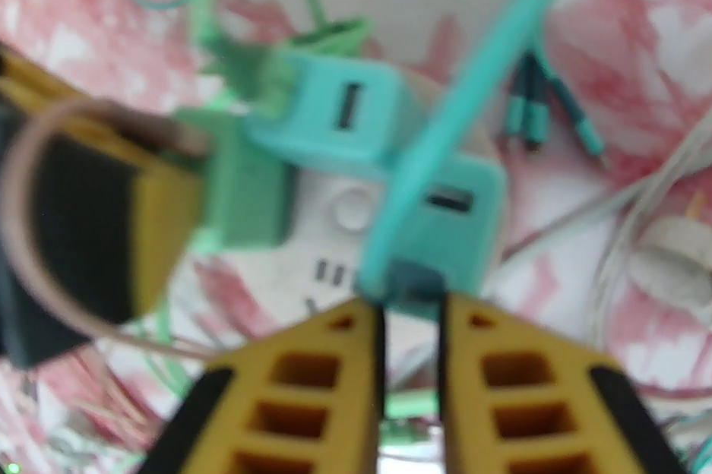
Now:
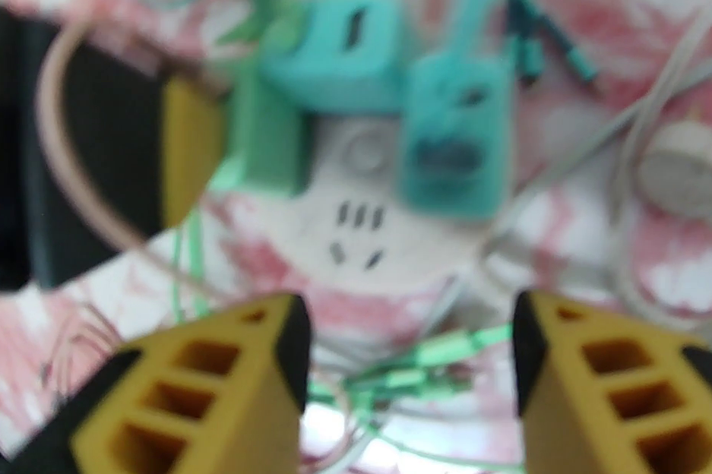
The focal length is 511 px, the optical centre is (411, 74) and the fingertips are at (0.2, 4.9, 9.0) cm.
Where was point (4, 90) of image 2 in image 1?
out of view
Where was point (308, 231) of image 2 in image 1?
[284, 283]
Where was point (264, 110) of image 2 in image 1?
[246, 169]
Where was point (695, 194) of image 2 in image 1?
[684, 290]
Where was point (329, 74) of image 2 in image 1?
[317, 150]
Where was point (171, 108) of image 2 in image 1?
[143, 203]
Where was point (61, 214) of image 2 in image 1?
[30, 307]
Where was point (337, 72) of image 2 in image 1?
[326, 151]
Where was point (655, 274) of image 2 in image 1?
[629, 352]
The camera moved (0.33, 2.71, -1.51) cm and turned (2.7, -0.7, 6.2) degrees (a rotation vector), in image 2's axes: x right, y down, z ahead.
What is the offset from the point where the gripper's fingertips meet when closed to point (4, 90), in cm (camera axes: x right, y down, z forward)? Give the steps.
In image 1: out of view, so can't triangulate
Depth by eye ≈ 7.4 cm
Right of the camera ≈ -8.0 cm
Down from the camera ≈ 0.3 cm
Offset = (right, down, depth) − fingertips = (-8.0, 0.3, 7.4) − (0.2, 4.9, 9.0) = (-8.2, -4.6, -1.6) cm
Between the fingers? no
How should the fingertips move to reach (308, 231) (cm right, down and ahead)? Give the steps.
In image 1: (284, 283)
Lens distortion: too large to triangulate
Depth by eye ≈ 16.9 cm
Right of the camera ≈ -3.6 cm
Down from the camera ≈ 5.5 cm
Offset = (right, down, depth) − fingertips = (-3.6, 5.5, 16.9) − (0.2, 4.9, 9.0) = (-3.8, 0.6, 7.9) cm
Between the fingers? no
